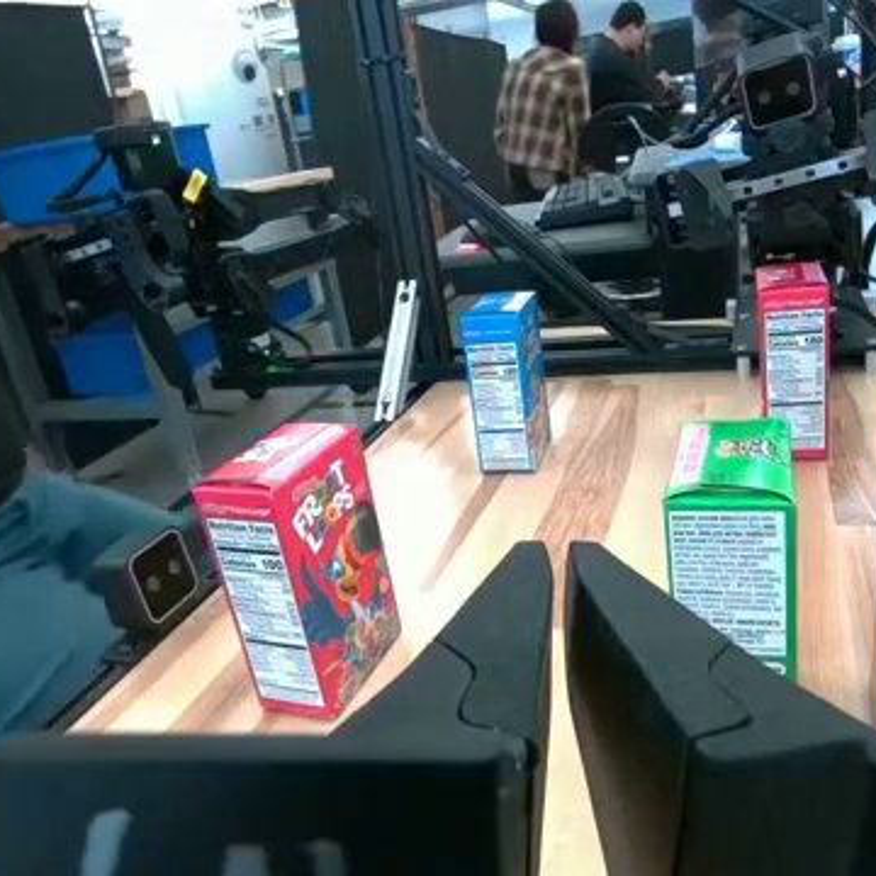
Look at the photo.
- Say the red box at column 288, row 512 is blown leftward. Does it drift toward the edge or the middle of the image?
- the edge
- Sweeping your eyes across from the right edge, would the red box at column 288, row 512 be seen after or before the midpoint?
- after
